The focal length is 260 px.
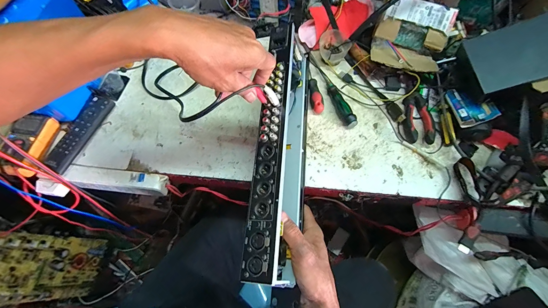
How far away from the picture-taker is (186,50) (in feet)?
0.833

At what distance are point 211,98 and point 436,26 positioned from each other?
452 mm

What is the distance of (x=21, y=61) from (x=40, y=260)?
630mm

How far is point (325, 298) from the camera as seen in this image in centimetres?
34.1

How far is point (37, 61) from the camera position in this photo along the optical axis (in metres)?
0.222

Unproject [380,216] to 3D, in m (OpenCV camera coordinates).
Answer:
(0.295, 0.173, 0.717)

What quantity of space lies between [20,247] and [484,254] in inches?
37.58

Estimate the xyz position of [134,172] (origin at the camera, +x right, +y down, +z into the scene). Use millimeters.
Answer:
(-249, 33, 462)

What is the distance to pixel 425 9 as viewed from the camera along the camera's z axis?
479mm

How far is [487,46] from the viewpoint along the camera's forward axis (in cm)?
42.7

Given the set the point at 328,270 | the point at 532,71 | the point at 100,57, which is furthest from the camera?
the point at 532,71

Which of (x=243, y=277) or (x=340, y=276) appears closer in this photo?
(x=243, y=277)

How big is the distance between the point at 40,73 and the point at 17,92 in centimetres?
3.0

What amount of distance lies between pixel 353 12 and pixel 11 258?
0.916m

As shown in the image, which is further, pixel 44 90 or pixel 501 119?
pixel 501 119

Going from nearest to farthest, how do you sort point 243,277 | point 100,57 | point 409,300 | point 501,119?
point 100,57 → point 243,277 → point 501,119 → point 409,300

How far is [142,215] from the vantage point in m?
0.828

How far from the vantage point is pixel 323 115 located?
0.506 metres

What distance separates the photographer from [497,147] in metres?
0.453

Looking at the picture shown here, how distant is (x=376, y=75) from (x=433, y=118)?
137 mm

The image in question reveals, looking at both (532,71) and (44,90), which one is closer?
(44,90)

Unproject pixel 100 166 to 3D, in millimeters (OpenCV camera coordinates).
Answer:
(-313, 23, 466)

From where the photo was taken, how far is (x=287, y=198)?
41.6 cm
